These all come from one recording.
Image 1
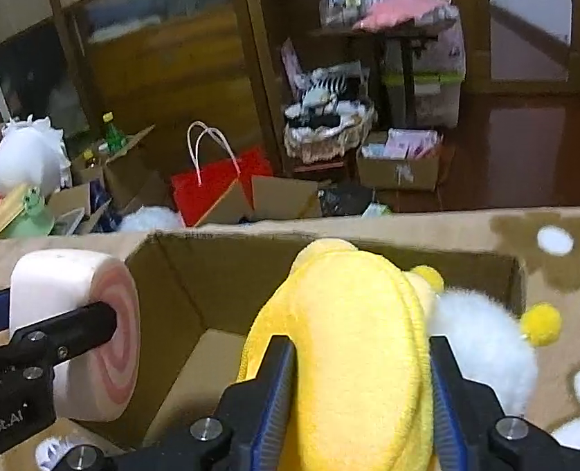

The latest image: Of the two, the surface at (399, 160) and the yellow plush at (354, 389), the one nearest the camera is the yellow plush at (354, 389).
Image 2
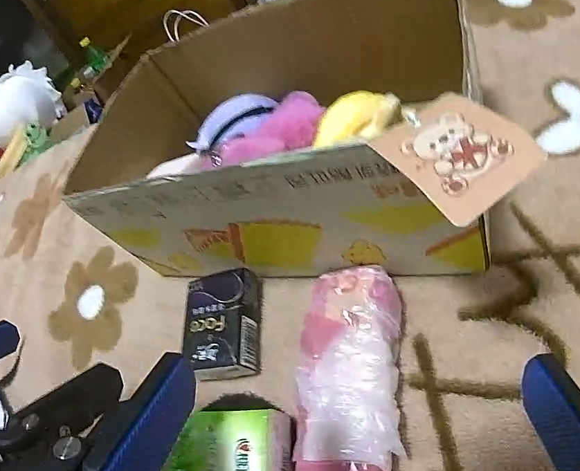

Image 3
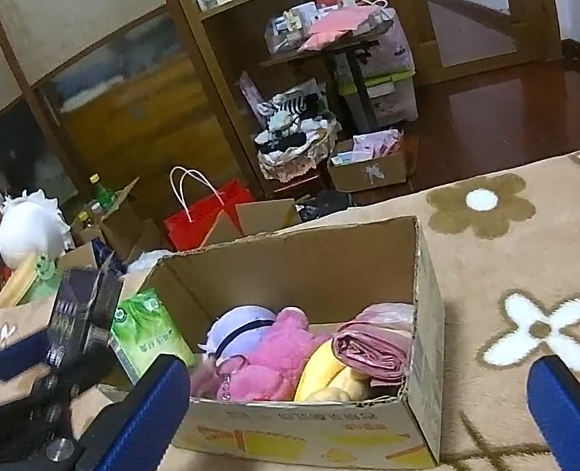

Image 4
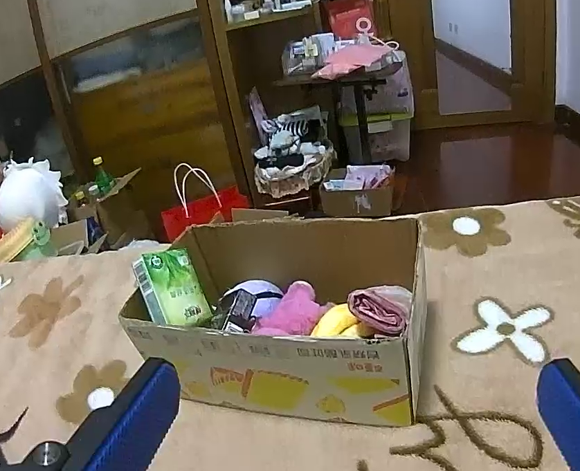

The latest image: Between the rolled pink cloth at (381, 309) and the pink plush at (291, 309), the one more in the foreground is the rolled pink cloth.
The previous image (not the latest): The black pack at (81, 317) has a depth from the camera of 21.3cm.
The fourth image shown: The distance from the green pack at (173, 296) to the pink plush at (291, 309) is 10.3cm.
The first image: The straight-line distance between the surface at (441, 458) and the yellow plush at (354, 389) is 2.7cm.
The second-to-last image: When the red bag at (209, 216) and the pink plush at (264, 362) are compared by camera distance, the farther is the red bag.
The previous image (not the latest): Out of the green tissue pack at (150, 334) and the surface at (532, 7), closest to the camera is the green tissue pack at (150, 334).
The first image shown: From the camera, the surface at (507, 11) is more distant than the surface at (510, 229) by 115.5cm.
